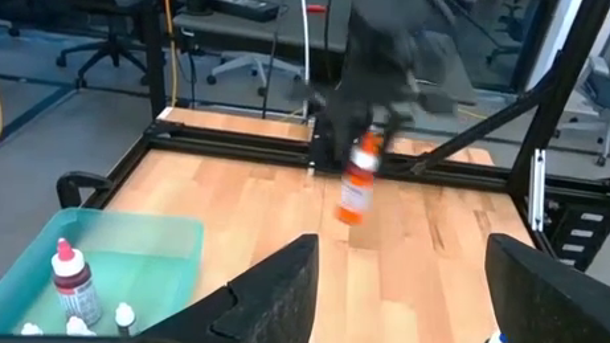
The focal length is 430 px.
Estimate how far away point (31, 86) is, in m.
2.648
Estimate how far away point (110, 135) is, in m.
2.331
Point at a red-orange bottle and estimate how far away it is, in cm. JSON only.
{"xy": [359, 174], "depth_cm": 48.4}
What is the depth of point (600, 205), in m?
0.880
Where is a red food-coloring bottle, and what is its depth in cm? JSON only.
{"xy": [70, 269], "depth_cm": 44.8}
